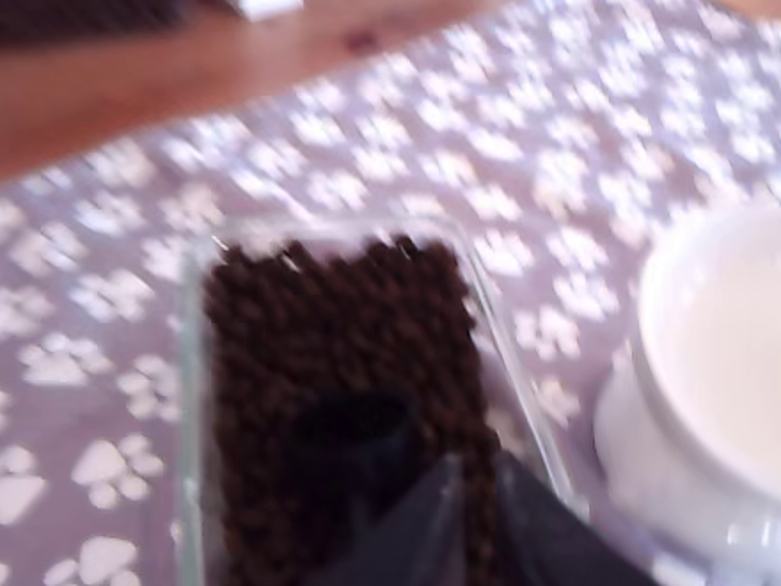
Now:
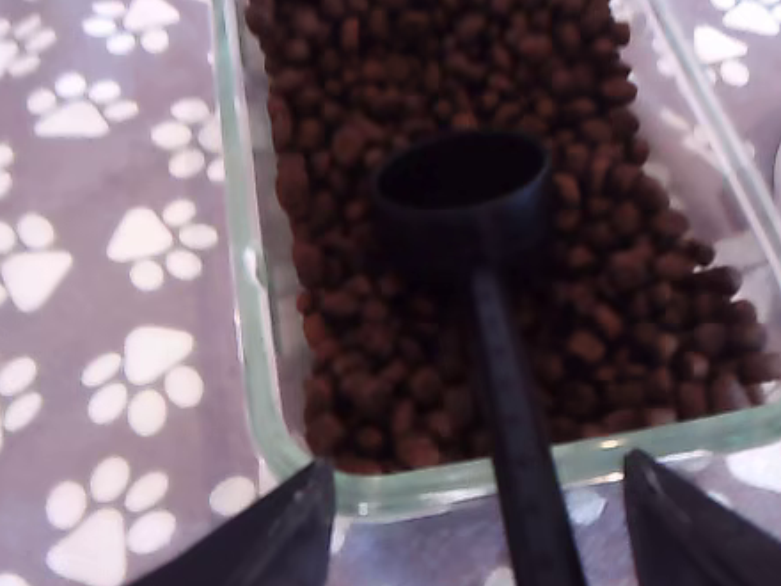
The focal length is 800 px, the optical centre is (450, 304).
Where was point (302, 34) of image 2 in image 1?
[245, 318]
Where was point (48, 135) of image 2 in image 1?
[35, 383]
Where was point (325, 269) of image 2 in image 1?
[245, 491]
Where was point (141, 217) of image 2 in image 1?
[101, 448]
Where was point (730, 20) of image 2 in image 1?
[567, 305]
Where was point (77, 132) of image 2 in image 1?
[58, 380]
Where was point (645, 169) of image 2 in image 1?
[483, 419]
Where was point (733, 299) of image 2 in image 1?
hidden
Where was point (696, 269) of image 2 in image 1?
hidden
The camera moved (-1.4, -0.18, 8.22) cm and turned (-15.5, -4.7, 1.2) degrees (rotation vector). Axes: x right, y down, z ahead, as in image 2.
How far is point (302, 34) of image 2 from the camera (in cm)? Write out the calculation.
Same point in image 1: (245, 318)
Lens distortion: small
With the camera's turn undone = (245, 318) rotated by (15.5, 4.7, -1.2) degrees = (307, 103)
Disparity in y = 103 - 34 = 69 px
Pixels from centre = 103 - 304 = -201 px
Depth = (focal length * move down - pixels from centre * move ahead) / disparity = (800 * (-0.18) - (-201) * 8.22) / 69 = (-144 - (-1652.22)) / 69 = 1508.22 / 69 = 21.9 cm
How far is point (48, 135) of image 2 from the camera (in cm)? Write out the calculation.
Same point in image 1: (35, 383)
Lens distortion: small
With the camera's turn undone = (35, 383) rotated by (15.5, 4.7, -1.2) degrees = (112, 174)
Disparity in x = 112 - 48 = 64 px
Pixels from centre = 112 - 450 = -338 px
Depth = (focal length * move right - pixels from centre * move ahead) / disparity = (800 * (-1.4) - (-338) * 8.22) / 64 = (-1120 - (-2778.36)) / 64 = 1658.36 / 64 = 25.9 cm
